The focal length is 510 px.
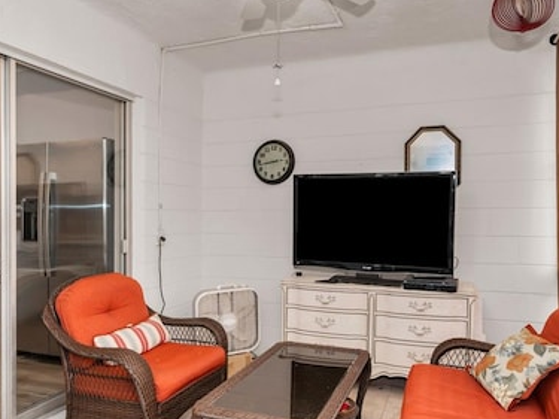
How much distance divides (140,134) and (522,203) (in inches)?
115

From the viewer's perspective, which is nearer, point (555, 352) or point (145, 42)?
point (555, 352)

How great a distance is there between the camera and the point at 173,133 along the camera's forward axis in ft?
14.2

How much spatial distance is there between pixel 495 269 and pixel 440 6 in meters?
1.93

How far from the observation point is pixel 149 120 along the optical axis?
13.1 feet

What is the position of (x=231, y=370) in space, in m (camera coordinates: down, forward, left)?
(1.26, 3.90, 0.38)

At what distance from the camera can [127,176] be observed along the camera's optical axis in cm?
382

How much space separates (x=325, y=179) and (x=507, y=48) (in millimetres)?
1635

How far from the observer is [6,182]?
109 inches

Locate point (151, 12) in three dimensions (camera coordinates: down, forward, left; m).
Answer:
(-1.33, 3.47, 0.88)

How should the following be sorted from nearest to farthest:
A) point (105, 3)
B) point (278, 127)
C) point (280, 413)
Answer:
point (280, 413) < point (105, 3) < point (278, 127)

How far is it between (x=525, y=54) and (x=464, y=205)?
3.84 ft

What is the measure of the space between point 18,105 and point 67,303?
1208mm

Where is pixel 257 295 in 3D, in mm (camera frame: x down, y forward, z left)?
(784, 4550, 211)

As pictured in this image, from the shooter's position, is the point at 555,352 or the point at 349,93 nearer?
the point at 555,352

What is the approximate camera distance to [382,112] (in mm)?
4334

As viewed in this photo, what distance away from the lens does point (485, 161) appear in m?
4.07

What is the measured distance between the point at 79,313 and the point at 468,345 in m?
2.14

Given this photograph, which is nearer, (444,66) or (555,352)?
(555,352)

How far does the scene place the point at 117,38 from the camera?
360 cm

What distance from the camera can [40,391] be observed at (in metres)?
3.07

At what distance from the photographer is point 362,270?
3.95 metres

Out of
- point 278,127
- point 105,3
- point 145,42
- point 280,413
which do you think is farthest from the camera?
point 278,127
